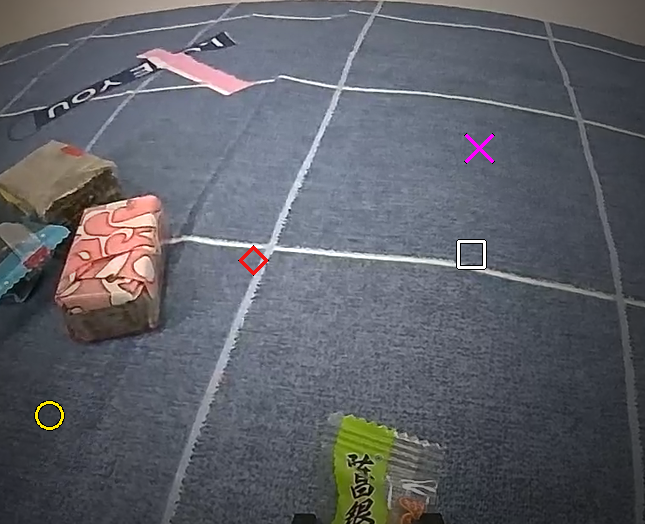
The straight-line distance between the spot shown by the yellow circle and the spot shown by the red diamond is 3.4 in.
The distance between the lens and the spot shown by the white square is 7.1 in.
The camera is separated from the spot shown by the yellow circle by 5.8 in.
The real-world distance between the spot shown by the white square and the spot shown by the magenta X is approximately 2.7 in.
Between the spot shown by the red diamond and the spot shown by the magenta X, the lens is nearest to the spot shown by the red diamond.
